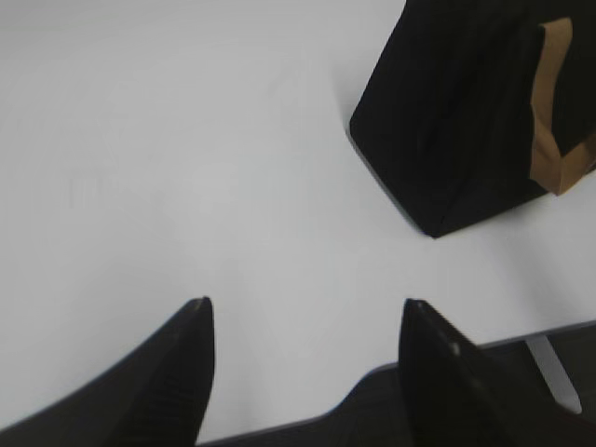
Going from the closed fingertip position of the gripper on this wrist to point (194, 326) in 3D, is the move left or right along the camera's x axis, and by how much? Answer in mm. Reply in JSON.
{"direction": "left", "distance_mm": 25}

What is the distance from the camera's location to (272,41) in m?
0.519

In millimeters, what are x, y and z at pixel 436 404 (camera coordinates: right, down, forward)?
(27, 39, 92)

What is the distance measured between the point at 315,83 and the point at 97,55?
22.7 centimetres

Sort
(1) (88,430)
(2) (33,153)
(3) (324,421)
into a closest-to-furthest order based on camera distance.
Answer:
(1) (88,430) → (3) (324,421) → (2) (33,153)

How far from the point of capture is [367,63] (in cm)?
50.5

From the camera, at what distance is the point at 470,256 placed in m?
0.357

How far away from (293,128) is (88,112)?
7.48 inches

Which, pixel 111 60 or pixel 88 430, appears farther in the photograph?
pixel 111 60

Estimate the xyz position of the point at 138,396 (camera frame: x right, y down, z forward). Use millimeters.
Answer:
(-26, 29, 73)

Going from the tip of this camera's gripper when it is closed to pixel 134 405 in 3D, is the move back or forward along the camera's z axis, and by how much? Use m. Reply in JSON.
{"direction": "back", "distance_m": 0.050}

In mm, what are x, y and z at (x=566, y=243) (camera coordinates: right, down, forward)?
(214, 27, 371)

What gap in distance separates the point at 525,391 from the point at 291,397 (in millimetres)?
229

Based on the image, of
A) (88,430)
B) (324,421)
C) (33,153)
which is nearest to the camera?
(88,430)

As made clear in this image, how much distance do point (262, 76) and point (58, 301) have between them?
0.291 metres

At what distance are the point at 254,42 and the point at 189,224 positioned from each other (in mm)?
258

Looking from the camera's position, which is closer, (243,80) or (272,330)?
(272,330)

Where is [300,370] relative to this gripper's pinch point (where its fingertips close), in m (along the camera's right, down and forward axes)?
(-0.002, 0.071, 0.177)

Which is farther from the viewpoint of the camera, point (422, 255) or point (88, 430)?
point (422, 255)

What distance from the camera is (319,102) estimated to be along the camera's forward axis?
0.463 m

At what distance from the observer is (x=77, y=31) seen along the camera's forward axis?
19.69 inches

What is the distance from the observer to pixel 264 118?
1.455 ft

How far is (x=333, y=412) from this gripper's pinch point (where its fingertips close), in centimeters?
18.7

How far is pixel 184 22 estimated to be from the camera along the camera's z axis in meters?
0.527

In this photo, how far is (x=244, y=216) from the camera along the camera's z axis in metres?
0.367

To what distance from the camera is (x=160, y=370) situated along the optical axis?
8.1 cm

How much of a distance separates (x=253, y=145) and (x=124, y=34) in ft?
0.700
